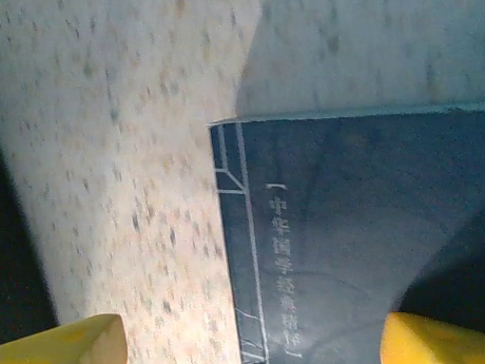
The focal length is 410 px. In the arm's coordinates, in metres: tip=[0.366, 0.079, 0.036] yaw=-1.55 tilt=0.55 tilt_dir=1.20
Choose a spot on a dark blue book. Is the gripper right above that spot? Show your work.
Dark blue book: pixel (441, 213)
Spot straight below the gripper: (284, 300)
Offset right in the picture ≈ 0.035 m
Offset up in the picture ≈ 0.030 m
Picture right, in the arm's axes = (cos(yaw), sin(yaw)) = (cos(-1.55), sin(-1.55)) = (0.021, -1.000)
Picture up, in the arm's axes = (-sin(yaw), cos(yaw)) = (1.000, 0.021)
Move = offset right × picture right + offset up × picture up = 0.035 × (0.021, -1.000) + 0.030 × (1.000, 0.021) = (0.031, -0.034) m
Goal = tip + move = (0.366, 0.079) + (0.031, -0.034) = (0.397, 0.045) m
Distance to move = √(0.031² + (-0.034)²) = 0.046 m
Lined up (within 0.02 m)? 0.046 ≥ 0.02, so no
